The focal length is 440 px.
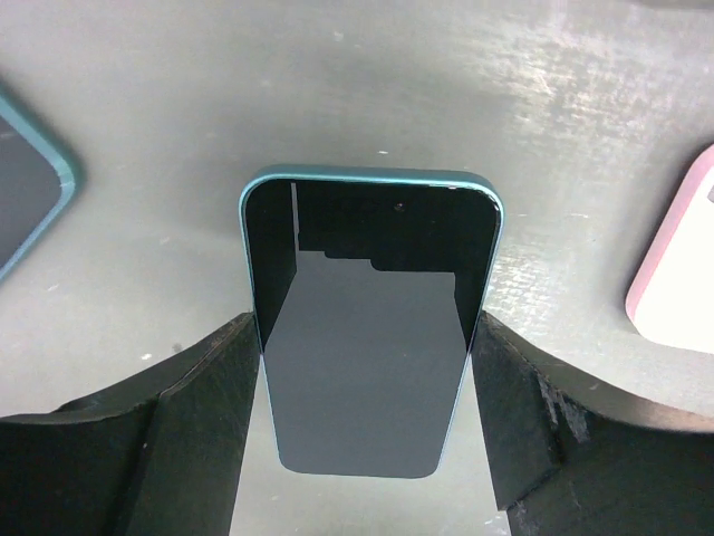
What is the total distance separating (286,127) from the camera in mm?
152

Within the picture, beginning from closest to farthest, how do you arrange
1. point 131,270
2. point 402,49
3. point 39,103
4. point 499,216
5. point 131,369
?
point 499,216 < point 402,49 < point 39,103 < point 131,270 < point 131,369

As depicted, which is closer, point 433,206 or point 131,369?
point 433,206

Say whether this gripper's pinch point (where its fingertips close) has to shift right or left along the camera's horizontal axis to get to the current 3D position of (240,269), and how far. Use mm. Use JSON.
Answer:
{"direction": "left", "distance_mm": 52}

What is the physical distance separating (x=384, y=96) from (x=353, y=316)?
7.3 cm

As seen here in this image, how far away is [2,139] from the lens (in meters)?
0.157

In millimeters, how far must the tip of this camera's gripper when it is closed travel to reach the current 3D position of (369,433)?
51

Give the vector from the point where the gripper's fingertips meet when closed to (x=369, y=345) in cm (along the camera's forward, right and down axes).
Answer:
(-0.6, 0.1, 0.6)

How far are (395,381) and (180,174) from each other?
0.111 metres

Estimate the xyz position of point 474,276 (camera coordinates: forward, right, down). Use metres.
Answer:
(0.126, 0.032, 0.002)

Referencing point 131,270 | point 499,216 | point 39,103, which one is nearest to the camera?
point 499,216

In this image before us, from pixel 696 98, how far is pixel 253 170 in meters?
0.146

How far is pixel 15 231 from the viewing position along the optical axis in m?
0.175

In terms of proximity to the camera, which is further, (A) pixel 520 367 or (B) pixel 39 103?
(B) pixel 39 103

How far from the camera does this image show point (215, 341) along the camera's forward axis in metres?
0.115

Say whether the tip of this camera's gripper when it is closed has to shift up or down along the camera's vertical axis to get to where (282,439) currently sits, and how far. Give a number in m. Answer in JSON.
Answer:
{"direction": "down", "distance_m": 0.049}

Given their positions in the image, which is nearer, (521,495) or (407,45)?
(521,495)

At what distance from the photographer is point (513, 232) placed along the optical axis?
6.25 inches

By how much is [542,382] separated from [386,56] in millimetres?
107

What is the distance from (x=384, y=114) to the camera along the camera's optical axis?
0.146 meters

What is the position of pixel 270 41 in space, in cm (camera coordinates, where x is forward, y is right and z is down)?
(14.0, -3.0, -7.3)

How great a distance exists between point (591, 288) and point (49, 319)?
243 mm

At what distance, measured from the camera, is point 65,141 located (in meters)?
0.164

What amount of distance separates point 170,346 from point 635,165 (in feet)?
0.673

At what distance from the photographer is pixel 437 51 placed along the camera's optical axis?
13.5cm

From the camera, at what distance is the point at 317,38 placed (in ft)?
0.451

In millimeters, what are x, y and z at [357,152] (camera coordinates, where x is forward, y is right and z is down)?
(153, -2, -41)
